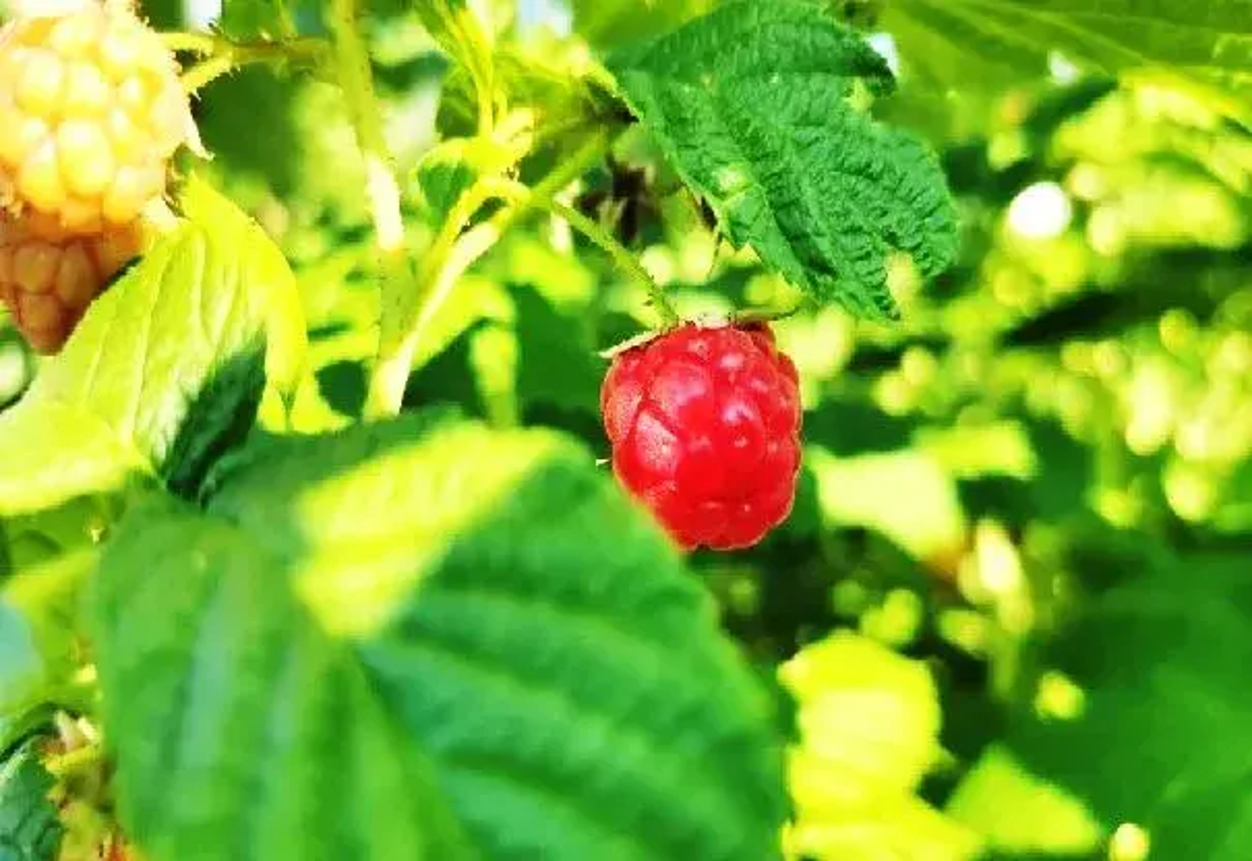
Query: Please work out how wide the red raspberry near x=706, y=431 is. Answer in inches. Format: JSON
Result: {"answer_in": 0.7}
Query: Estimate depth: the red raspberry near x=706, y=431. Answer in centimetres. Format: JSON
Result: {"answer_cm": 27.8}
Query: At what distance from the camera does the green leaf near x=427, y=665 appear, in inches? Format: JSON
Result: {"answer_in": 8.3}
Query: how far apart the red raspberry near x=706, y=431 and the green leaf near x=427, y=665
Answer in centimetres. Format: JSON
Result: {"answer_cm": 7.3}
